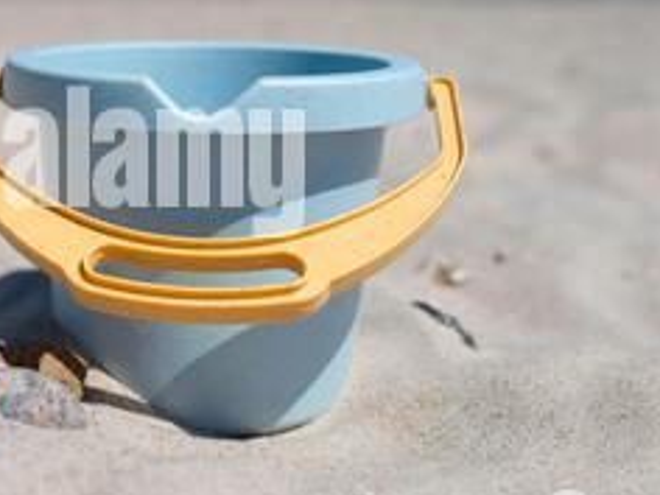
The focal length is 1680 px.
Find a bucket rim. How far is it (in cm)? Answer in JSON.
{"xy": [309, 90], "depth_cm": 62.6}
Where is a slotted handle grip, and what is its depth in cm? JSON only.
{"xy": [233, 255], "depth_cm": 61.5}
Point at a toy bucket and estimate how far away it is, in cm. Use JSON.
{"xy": [194, 241], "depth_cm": 61.5}
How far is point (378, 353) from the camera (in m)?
0.760
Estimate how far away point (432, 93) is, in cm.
69.1
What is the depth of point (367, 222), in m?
0.636
